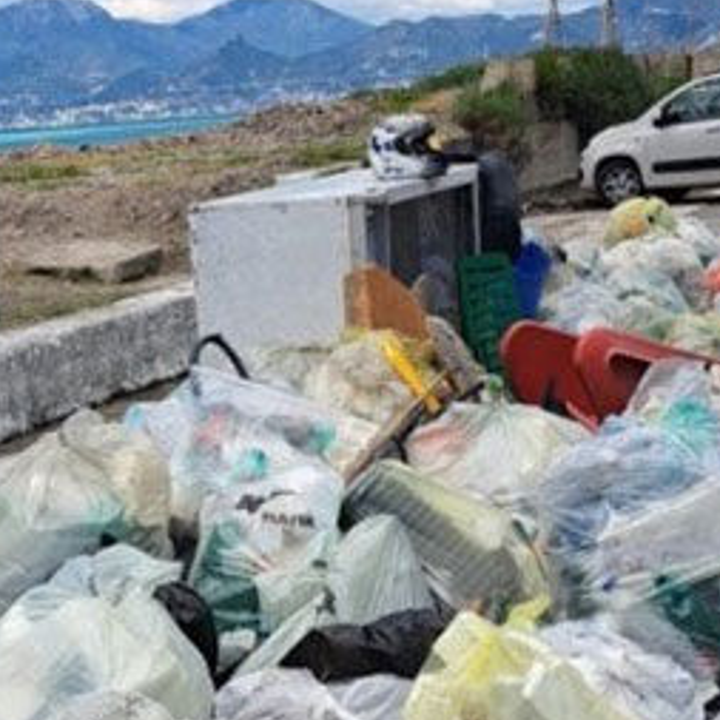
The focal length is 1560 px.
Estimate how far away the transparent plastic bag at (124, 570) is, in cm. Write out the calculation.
Edge pixels: (48, 585), (180, 562)
Real size ≈ 32.6 cm
Size in the image = √((180 - 48)² + (585 - 562)²) = 134 px
Distance = focal length × real size / size in the image = 1560 × 32.6 / 134 = 379.5 cm
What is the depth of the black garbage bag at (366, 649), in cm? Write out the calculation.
Edge pixels: (280, 662), (443, 632)
Real size ≈ 36.4 cm
Size in the image = √((443 - 280)² + (662 - 632)²) = 166 px
Distance = focal length × real size / size in the image = 1560 × 36.4 / 166 = 342.1 cm
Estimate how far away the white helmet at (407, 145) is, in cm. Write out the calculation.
Edge pixels: (366, 159), (447, 159)
Real size ≈ 36.4 cm
Size in the image = 447 - 366 = 81 px
Distance = focal length × real size / size in the image = 1560 × 36.4 / 81 = 701.0 cm
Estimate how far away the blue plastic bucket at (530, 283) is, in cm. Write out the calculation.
Edge pixels: (542, 244), (521, 314)
Real size ≈ 35.5 cm
Size in the image = √((542 - 521)² + (314 - 244)²) = 73 px
Distance = focal length × real size / size in the image = 1560 × 35.5 / 73 = 758.6 cm
